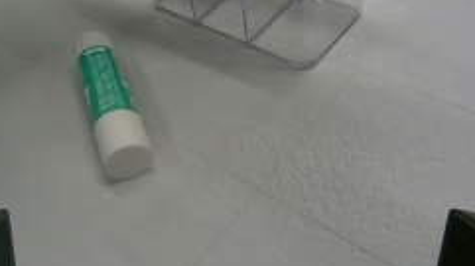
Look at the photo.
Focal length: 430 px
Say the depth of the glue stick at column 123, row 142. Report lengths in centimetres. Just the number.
21
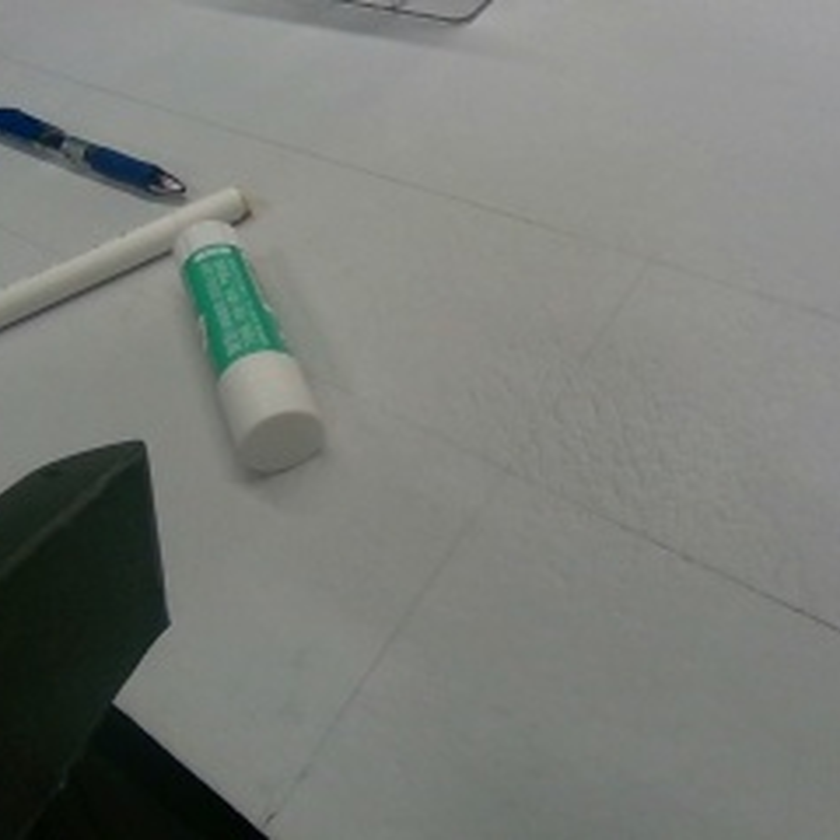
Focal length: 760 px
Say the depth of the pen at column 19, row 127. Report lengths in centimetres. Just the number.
36
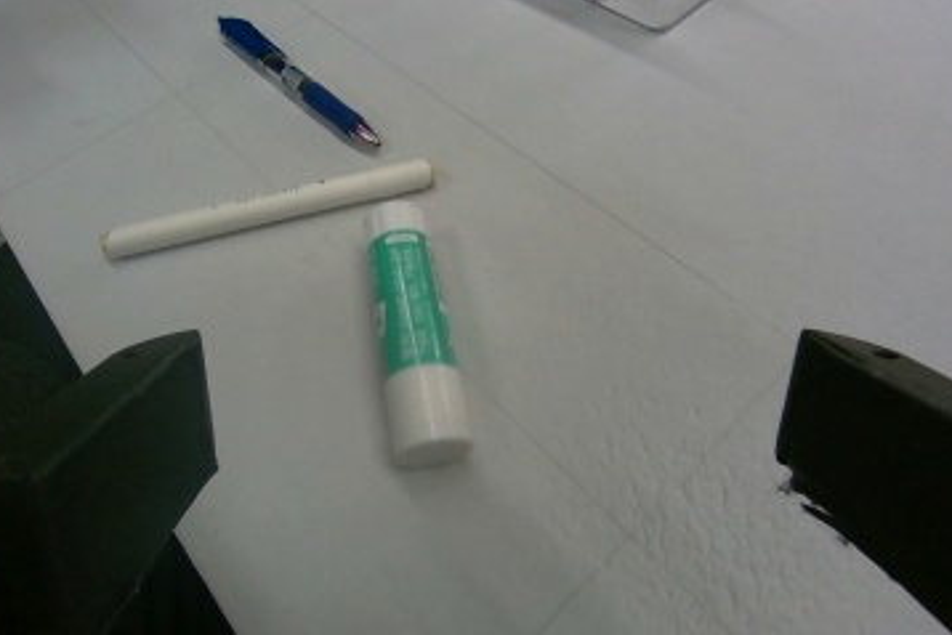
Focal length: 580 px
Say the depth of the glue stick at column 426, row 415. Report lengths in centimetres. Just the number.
18
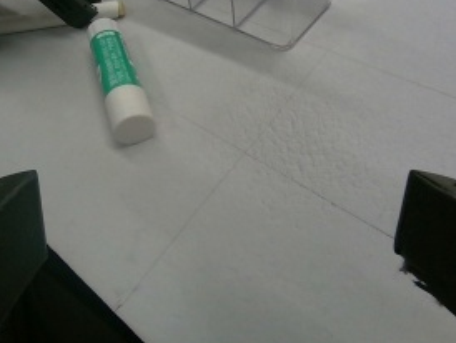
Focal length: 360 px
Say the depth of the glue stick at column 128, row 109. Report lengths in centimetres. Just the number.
21
